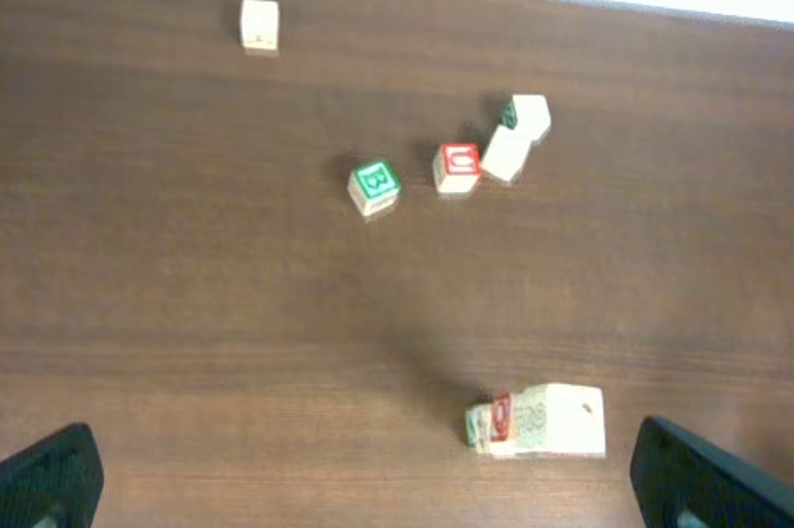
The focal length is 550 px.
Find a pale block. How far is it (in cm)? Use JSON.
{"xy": [457, 164], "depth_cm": 45.2}
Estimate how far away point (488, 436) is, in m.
0.356
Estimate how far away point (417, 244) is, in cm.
45.5
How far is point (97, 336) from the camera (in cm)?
39.1
